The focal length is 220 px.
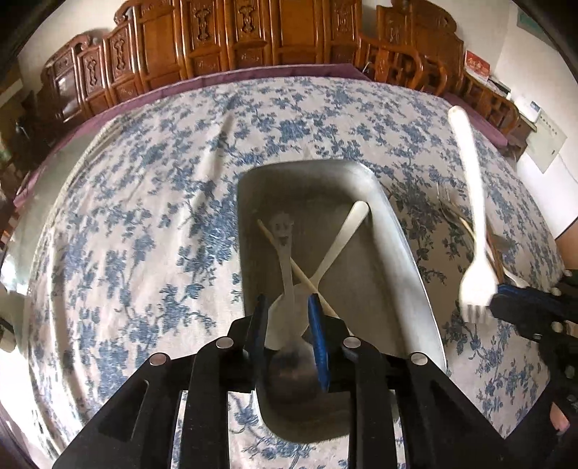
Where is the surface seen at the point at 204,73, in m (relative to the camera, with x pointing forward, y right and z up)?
(0.824, -0.433, 0.882)

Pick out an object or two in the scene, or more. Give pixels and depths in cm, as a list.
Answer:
- chopstick (300, 274): 18.2 cm
- white spoon (339, 241): 20.1 cm
- tray (408, 252): 15.0 cm
- metal spoon (285, 252): 18.8 cm

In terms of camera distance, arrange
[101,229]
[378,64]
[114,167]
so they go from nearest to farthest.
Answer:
[101,229]
[114,167]
[378,64]

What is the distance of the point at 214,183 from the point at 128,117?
16.73 inches

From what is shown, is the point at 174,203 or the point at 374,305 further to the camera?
the point at 174,203

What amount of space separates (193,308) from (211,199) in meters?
0.12

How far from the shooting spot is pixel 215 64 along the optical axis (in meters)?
0.80

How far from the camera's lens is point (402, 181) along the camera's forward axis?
0.26 metres

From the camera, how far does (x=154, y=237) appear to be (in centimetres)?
21.3

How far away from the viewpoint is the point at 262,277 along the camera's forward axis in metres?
0.19

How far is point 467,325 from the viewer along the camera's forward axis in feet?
0.54

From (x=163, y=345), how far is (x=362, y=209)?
0.21m

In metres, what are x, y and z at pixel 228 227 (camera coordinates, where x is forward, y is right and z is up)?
(0.218, -0.061, 0.019)

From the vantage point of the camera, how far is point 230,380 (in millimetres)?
64

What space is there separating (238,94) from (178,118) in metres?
0.14

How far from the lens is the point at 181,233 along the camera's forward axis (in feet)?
0.70

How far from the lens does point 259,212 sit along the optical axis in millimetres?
207

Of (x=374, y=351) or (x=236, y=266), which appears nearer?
(x=374, y=351)
